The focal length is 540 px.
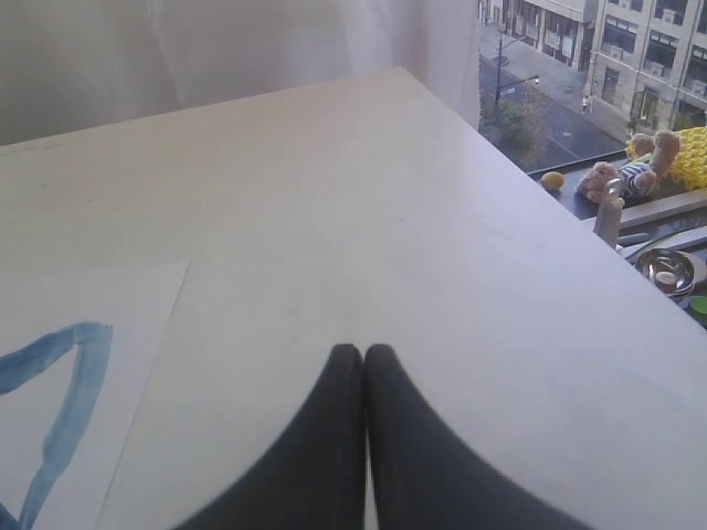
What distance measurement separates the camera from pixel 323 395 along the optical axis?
0.305 ft

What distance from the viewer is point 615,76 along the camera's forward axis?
171.7 centimetres

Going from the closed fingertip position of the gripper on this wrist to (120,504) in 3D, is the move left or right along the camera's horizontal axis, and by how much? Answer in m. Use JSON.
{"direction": "left", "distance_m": 0.117}

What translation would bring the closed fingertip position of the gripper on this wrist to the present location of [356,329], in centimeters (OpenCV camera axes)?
(0.1, 2.5, 23.5)

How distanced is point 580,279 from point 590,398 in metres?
0.099

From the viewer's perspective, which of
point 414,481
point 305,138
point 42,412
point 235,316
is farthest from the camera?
point 305,138

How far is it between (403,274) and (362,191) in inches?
5.02

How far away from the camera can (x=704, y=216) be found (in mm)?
1165

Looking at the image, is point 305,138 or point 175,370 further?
point 305,138

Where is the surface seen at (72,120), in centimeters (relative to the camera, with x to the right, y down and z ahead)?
(-38.4, -16.4, 75.4)

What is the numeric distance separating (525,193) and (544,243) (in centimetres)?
7.2

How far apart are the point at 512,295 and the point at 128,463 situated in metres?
0.251

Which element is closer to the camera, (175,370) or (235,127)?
(175,370)

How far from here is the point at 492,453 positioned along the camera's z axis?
0.901 ft

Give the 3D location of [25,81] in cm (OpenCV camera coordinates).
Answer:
(-42.3, -20.7, 71.2)

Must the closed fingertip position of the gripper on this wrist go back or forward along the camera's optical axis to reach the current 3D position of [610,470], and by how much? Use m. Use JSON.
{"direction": "forward", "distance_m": 0.141}

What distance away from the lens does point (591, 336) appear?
0.330 metres

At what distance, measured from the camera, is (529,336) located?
33.4 cm

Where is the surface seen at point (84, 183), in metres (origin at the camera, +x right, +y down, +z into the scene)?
(-0.273, -0.058, 0.560)

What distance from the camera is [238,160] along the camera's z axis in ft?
1.883

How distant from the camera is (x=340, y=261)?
417mm

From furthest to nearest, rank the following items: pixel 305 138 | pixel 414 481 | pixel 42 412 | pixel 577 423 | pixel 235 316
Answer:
pixel 305 138
pixel 235 316
pixel 42 412
pixel 577 423
pixel 414 481

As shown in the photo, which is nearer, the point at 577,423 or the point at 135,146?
the point at 577,423

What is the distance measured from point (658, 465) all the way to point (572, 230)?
0.639ft

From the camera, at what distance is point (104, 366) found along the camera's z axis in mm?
352

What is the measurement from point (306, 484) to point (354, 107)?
0.629 metres

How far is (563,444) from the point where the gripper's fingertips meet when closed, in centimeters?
19.8
